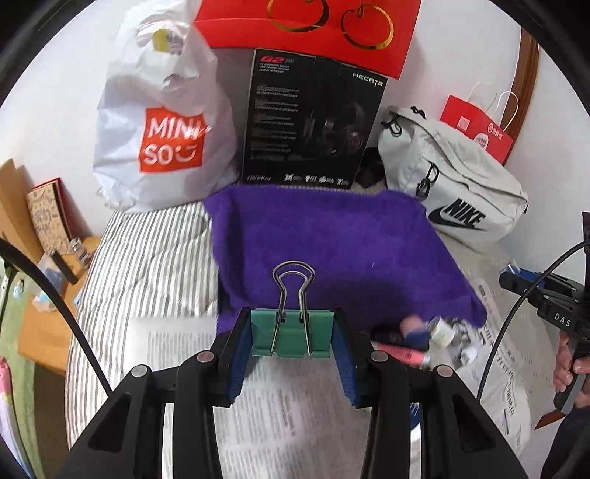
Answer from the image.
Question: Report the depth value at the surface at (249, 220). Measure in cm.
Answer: 30.7 cm.

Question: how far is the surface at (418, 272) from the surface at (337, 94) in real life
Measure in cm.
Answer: 29.5 cm.

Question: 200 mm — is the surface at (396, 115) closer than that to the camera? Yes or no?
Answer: No.

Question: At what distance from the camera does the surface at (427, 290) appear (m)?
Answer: 0.281 m.

